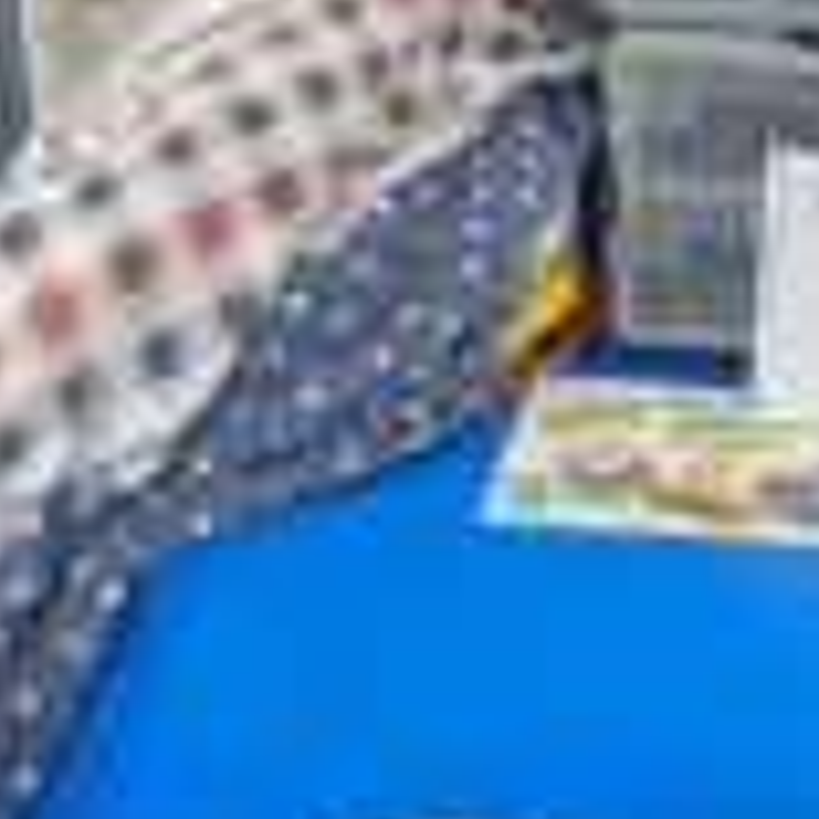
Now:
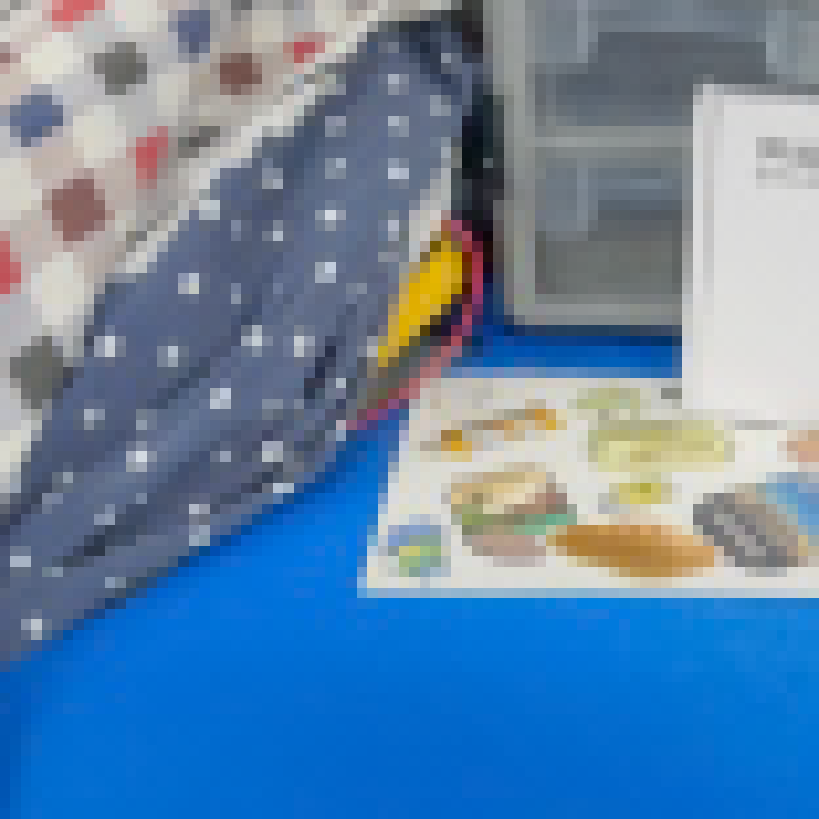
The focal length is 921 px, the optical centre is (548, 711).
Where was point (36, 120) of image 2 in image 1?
[251, 118]
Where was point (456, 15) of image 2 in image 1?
[580, 79]
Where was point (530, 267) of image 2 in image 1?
[630, 294]
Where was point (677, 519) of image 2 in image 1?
[741, 488]
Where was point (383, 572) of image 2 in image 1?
[499, 506]
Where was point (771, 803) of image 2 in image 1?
[800, 677]
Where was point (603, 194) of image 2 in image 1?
[692, 235]
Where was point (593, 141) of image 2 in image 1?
[686, 191]
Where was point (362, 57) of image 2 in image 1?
[503, 106]
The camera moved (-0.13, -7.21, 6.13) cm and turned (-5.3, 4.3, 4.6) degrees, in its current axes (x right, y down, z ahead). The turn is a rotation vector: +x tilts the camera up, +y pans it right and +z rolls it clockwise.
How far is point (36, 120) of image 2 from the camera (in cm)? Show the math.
In image 1: (251, 118)
Lens distortion: too large to triangulate
Estimated depth ≈ 21.5 cm
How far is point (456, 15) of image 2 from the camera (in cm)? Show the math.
In image 1: (580, 79)
Lens distortion: too large to triangulate
Estimated depth ≈ 31.6 cm
